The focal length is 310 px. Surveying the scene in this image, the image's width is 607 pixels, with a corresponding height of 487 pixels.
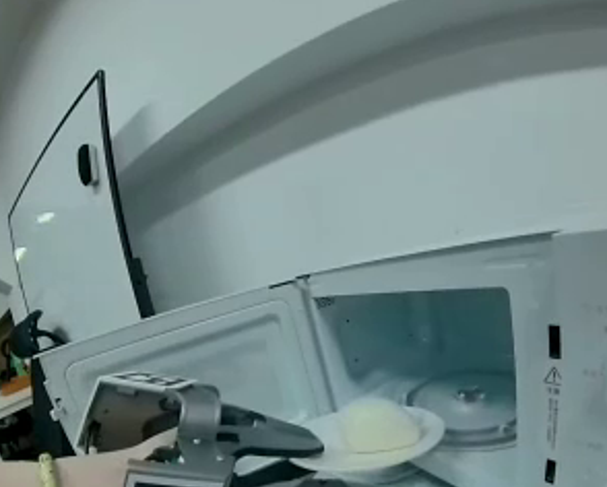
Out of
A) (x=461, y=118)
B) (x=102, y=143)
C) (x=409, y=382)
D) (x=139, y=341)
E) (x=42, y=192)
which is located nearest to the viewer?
(x=139, y=341)

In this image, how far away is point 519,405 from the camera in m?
0.18

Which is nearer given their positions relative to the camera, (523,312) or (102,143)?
(523,312)

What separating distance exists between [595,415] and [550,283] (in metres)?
0.08

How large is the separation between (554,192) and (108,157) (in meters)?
1.05

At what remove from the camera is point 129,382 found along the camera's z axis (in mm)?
205

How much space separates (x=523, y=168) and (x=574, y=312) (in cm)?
57.4

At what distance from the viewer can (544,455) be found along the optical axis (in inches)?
6.10

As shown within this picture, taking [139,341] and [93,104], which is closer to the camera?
[139,341]

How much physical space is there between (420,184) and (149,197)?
0.94 metres

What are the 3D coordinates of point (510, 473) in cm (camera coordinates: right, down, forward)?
(19.1, 19.9, 19.7)

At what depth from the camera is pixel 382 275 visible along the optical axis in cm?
29.8

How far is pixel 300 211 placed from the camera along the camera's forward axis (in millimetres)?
826

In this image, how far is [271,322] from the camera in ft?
1.35

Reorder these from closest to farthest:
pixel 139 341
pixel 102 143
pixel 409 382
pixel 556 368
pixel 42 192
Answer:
1. pixel 556 368
2. pixel 139 341
3. pixel 409 382
4. pixel 102 143
5. pixel 42 192

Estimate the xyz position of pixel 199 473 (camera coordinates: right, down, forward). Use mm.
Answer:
(-59, 121, 134)

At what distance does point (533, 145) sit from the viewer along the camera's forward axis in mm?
553

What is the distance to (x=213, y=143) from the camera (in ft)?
3.16

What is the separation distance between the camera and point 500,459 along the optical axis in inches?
8.79

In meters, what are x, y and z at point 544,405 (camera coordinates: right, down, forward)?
(0.166, 0.102, 0.159)

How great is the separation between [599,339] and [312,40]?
0.72 meters

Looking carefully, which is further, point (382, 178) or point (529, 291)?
point (382, 178)

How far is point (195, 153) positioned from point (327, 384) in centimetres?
85.7
